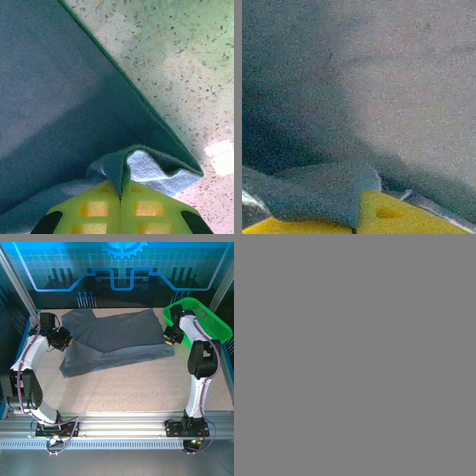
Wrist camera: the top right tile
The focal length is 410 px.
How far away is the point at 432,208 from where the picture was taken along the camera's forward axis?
38.8cm

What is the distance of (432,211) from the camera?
1.272 feet

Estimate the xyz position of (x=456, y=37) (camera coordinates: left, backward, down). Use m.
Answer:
(-0.078, -0.326, -0.064)

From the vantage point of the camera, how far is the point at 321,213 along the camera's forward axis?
0.08 m

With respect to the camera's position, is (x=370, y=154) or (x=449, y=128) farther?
(x=449, y=128)

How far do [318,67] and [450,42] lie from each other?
0.403 feet

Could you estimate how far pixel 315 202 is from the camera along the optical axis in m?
0.08

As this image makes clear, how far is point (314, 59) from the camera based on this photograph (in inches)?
9.88

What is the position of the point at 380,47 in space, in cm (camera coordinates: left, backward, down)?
(-1.5, -28.1, -4.9)

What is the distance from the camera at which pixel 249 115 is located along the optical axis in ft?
0.78

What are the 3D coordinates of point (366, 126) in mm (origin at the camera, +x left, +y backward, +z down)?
(-6, -305, 7)

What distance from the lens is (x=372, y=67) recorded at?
0.930 ft

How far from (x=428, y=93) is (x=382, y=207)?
257 mm

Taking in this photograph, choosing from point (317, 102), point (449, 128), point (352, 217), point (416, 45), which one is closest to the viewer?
point (352, 217)

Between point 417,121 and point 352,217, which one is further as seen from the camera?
point 417,121

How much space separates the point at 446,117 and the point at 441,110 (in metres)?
0.01

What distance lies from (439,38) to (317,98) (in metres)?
0.11

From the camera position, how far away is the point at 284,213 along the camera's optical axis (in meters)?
0.08

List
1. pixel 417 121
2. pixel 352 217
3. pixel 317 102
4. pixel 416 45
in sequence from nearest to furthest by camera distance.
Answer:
pixel 352 217
pixel 317 102
pixel 416 45
pixel 417 121

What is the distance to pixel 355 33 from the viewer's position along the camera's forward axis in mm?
262

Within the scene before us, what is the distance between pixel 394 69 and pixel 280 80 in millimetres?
92

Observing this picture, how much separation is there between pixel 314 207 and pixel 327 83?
0.626ft

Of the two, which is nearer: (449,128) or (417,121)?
(417,121)
